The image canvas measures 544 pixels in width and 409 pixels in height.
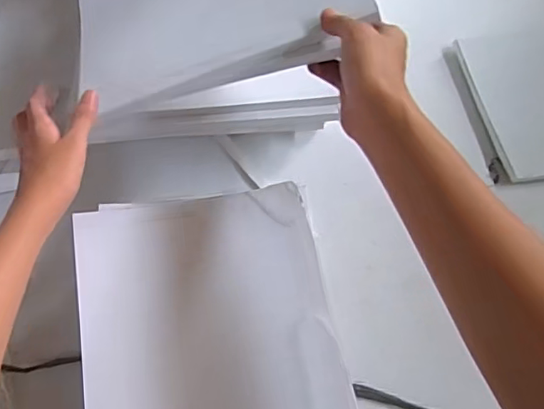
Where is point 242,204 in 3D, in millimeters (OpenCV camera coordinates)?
(-31, -2, 492)

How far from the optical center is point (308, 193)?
633 mm

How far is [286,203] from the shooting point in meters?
0.493

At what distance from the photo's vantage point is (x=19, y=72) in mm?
677

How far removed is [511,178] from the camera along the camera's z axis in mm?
662

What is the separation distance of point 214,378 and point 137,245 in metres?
0.128

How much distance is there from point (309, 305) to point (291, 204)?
0.291 ft

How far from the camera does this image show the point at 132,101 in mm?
453

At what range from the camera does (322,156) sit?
639 millimetres

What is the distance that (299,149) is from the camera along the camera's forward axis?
0.652 meters

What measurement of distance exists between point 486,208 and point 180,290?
25.4 centimetres

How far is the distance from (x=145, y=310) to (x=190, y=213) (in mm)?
95

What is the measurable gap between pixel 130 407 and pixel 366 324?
256 mm

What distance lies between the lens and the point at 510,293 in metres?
0.301

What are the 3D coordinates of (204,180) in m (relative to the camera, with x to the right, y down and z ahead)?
(-0.087, -0.032, 0.655)

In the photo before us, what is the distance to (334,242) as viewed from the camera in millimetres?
614

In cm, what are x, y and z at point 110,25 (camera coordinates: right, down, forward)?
(-16.2, -17.9, 50.8)
